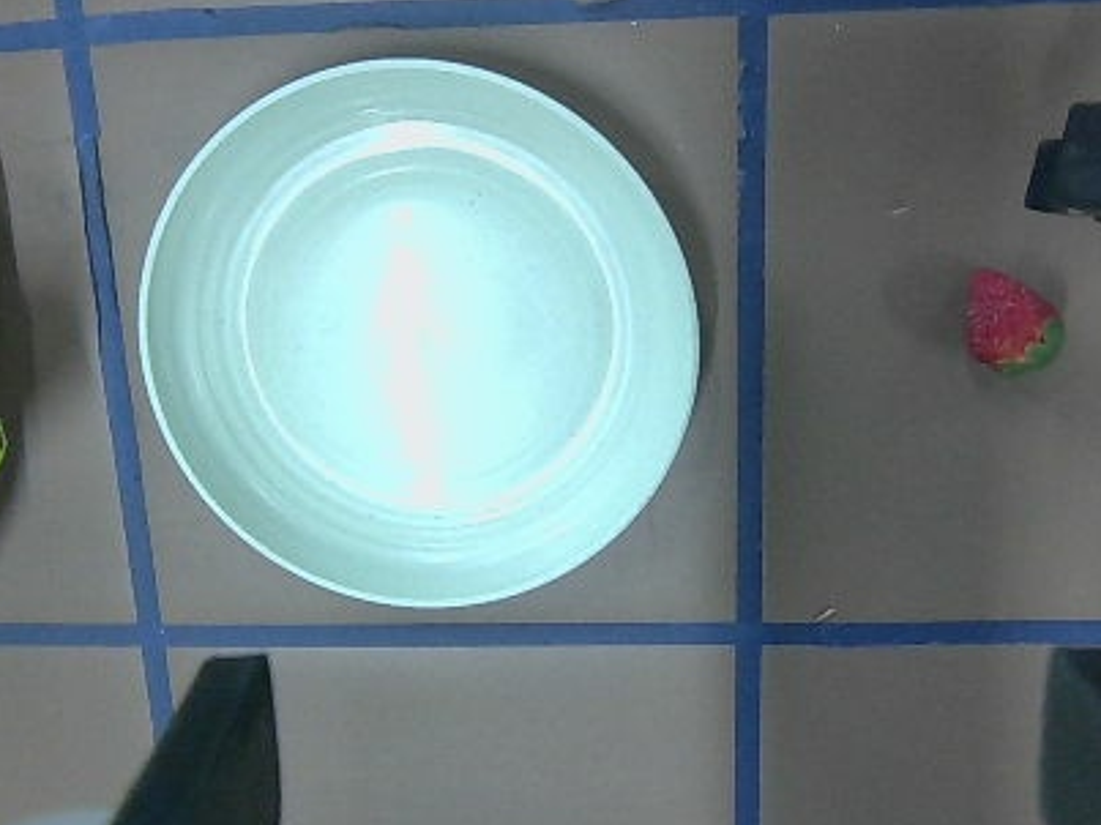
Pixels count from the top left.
1. Set down on a tray, which would leave more free space on it, the plate at (419, 331) or the strawberry at (1014, 323)?
the strawberry
2. Shooting from very close at one fixed distance, which of the plate at (419, 331) or the strawberry at (1014, 323) would need fewer photos stitched together to cover all of it?
the strawberry
3. If this photo were printed as a transparency, would the strawberry at (1014, 323) appear on the left or right when viewed face-down?
left
